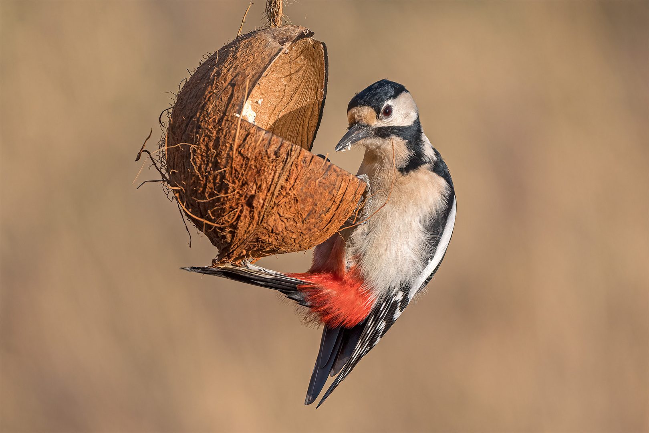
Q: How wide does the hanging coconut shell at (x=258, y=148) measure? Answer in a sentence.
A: The true width of the hanging coconut shell at (x=258, y=148) is 104 mm.
